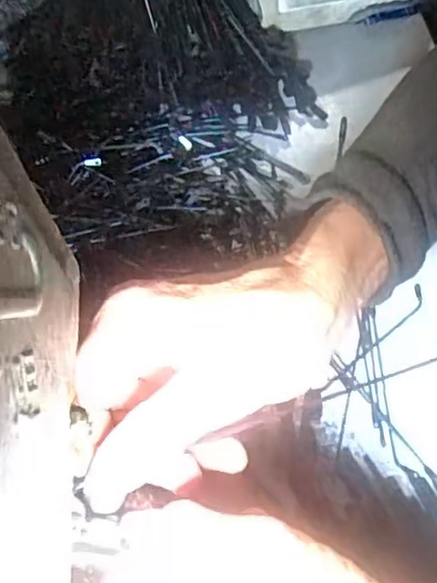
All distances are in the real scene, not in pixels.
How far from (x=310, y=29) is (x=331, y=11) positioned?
0.02m

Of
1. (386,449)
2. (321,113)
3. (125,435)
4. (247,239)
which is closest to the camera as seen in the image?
(125,435)

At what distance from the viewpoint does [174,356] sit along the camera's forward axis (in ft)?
0.79

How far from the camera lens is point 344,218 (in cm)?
26.3

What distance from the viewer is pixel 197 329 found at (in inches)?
9.33

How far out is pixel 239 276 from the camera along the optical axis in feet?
0.80

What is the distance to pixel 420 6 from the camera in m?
0.43

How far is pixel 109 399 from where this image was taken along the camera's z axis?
0.25 m

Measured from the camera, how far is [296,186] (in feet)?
1.23

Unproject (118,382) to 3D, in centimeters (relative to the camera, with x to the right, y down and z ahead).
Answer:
(-3.8, 3.4, 25.2)

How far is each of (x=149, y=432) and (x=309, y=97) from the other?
0.26 meters

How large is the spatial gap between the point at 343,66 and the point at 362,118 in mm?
50

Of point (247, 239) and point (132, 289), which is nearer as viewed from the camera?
point (132, 289)

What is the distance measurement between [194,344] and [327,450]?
100mm

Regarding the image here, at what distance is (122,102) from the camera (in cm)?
39.2

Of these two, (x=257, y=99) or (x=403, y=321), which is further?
(x=257, y=99)

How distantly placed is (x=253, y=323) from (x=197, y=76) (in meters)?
0.22

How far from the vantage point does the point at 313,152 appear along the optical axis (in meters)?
0.39

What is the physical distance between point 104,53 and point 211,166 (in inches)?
3.79

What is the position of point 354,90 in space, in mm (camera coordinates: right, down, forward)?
(88, -130, 408)

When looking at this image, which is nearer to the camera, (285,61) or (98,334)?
(98,334)

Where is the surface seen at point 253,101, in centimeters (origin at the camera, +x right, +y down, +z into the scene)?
(2.2, -11.9, 40.0)

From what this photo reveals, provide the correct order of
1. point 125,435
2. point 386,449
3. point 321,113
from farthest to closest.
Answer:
point 321,113
point 386,449
point 125,435
